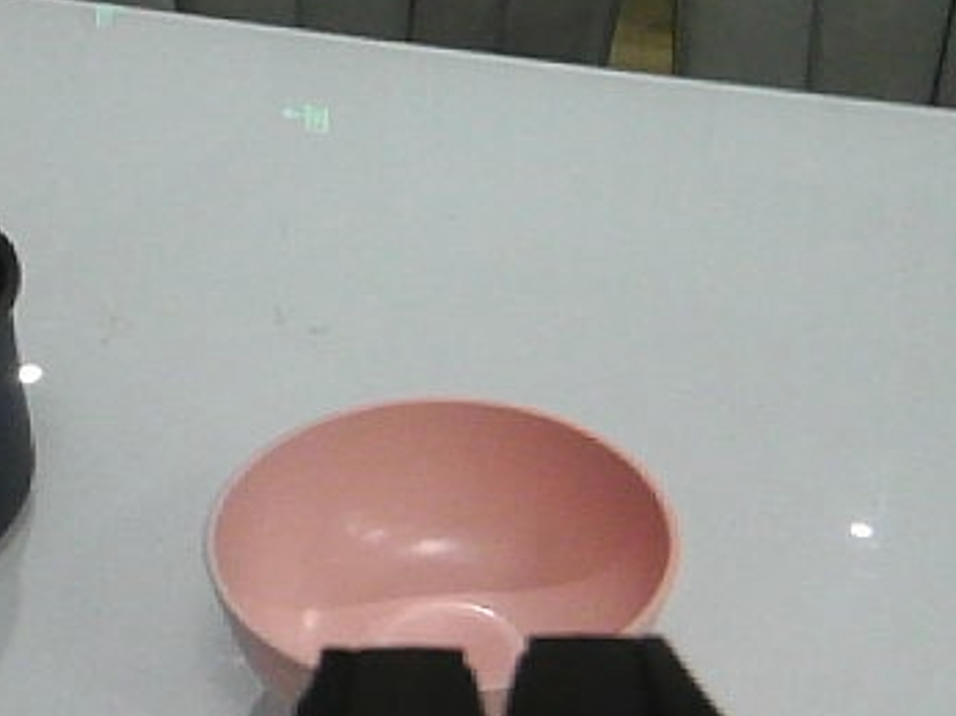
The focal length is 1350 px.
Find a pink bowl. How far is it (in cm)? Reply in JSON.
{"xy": [466, 527], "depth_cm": 44.5}
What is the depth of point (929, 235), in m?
0.69
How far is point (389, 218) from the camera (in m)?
0.70
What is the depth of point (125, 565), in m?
0.46
